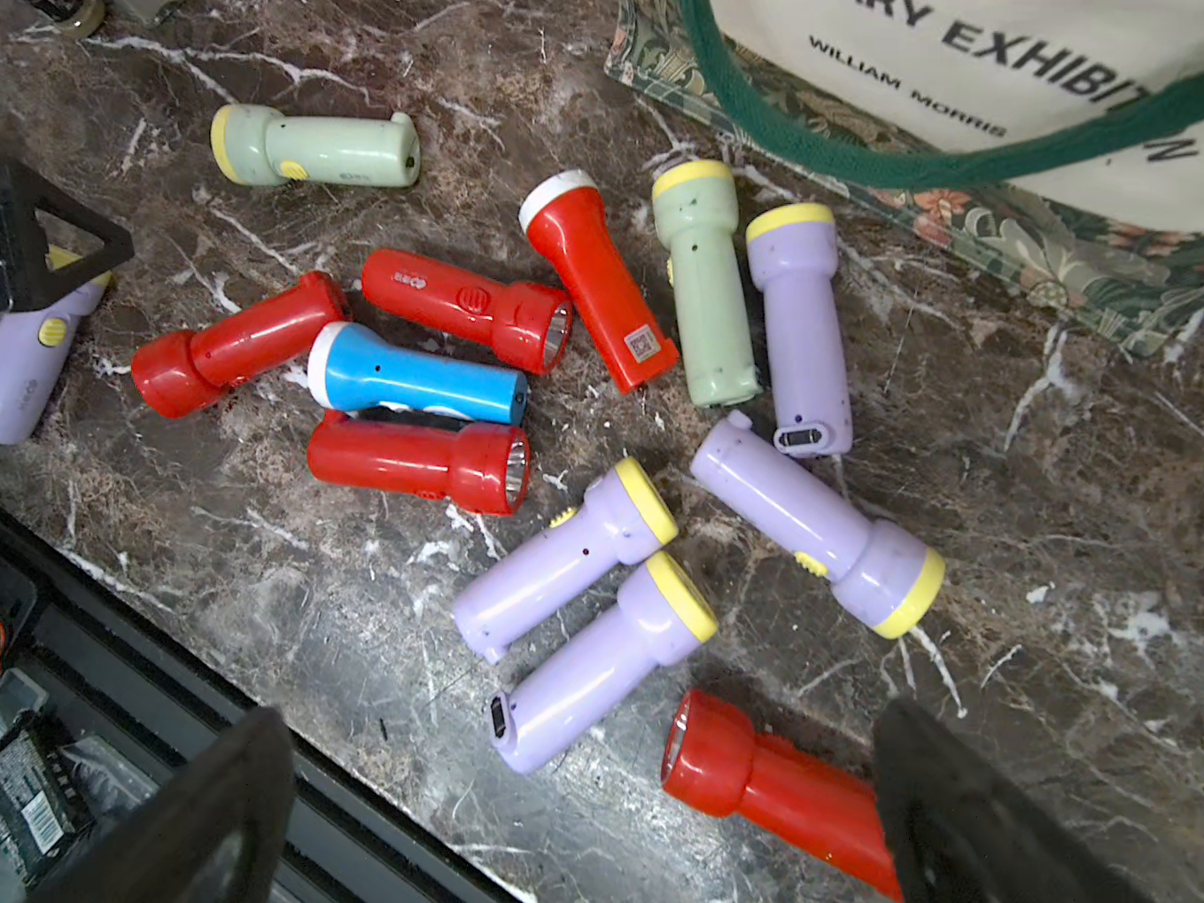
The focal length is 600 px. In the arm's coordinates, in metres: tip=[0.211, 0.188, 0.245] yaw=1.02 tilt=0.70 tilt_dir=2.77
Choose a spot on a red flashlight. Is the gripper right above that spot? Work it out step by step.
Red flashlight: at (772, 781)
Where the gripper would land: (642, 607)
Gap right in the picture: about 0.058 m
Gap up in the picture: about -0.069 m
Picture right, in the arm's axes = (cos(yaw), sin(yaw)) = (cos(1.02), sin(1.02)) = (0.523, 0.852)
Picture up, in the arm's axes = (-sin(yaw), cos(yaw)) = (-0.852, 0.523)
Move = gap right * picture right + gap up * picture up = 0.058 * (0.523, 0.852) + (-0.069) * (-0.852, 0.523) = (0.089, 0.013) m
New position = tip + move = (0.211, 0.188) + (0.089, 0.013) = (0.300, 0.201) m
Length of the move = sqrt(0.089^2 + 0.013^2) = 0.090 m
Lined up (within 0.02 m)? 0.090 >= 0.02, so no
